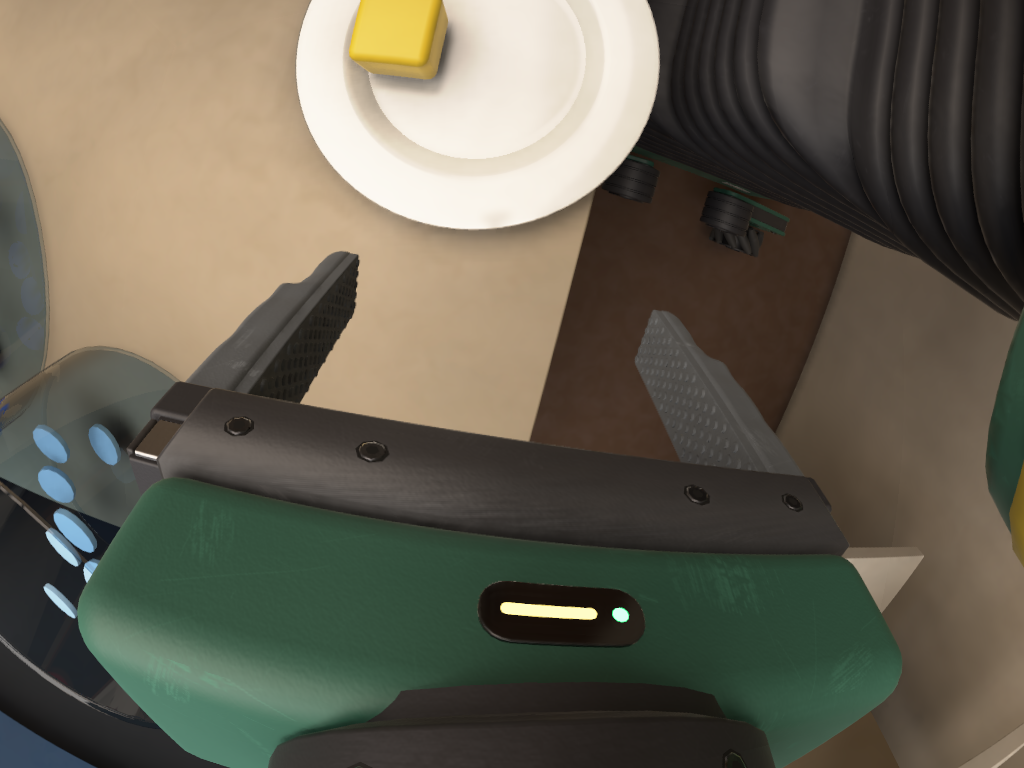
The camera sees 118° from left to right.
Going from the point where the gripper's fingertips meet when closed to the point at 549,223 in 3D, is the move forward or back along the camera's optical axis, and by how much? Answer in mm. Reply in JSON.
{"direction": "forward", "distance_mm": 151}

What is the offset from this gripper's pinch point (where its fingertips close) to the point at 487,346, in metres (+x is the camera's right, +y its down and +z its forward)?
(-0.015, 0.000, 0.187)

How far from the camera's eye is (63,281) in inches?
12.65

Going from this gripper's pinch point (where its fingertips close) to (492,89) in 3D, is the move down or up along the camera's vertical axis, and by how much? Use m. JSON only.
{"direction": "up", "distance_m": 0.165}

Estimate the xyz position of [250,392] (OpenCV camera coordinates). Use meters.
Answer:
(-0.053, 0.002, 0.091)

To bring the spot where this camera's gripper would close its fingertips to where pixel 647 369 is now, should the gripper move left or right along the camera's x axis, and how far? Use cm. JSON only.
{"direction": "right", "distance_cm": 5.3}

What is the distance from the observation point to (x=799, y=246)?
107.6cm

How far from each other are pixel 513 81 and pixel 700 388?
0.836ft

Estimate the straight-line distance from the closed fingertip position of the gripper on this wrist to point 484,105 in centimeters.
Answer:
19.1

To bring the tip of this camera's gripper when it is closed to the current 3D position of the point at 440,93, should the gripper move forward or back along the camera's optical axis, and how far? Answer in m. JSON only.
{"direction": "forward", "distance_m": 0.105}

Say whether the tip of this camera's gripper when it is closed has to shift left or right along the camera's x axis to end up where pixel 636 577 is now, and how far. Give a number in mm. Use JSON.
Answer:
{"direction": "right", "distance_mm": 18}

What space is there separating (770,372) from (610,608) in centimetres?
135.6

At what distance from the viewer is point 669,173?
1002 millimetres

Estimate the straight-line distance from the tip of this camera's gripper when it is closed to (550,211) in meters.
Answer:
0.16

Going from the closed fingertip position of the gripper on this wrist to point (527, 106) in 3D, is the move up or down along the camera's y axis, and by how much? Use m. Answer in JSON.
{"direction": "up", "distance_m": 0.155}

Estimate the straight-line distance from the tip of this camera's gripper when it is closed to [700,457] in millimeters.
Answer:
90

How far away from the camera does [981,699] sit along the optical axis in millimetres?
452

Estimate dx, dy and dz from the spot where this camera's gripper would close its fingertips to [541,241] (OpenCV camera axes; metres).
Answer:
(0.024, -0.072, 0.156)

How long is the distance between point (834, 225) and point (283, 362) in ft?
4.44

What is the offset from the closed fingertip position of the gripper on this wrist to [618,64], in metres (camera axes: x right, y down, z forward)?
(0.072, -0.180, 0.091)
